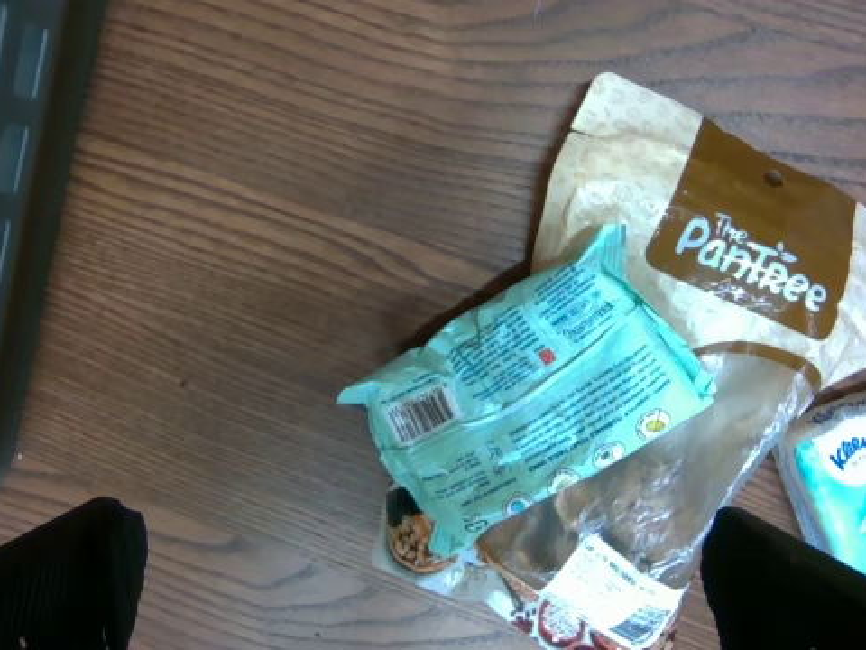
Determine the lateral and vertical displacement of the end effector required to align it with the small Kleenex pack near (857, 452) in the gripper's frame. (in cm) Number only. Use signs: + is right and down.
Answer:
[16.9, 6.8]
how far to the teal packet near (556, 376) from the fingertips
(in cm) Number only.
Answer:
13.1
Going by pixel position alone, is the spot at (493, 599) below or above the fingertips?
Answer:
below
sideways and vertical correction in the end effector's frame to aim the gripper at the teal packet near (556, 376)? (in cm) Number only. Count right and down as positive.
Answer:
[5.2, 3.8]
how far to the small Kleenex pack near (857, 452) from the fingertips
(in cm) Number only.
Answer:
21.1
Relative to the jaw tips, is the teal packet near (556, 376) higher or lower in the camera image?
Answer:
higher
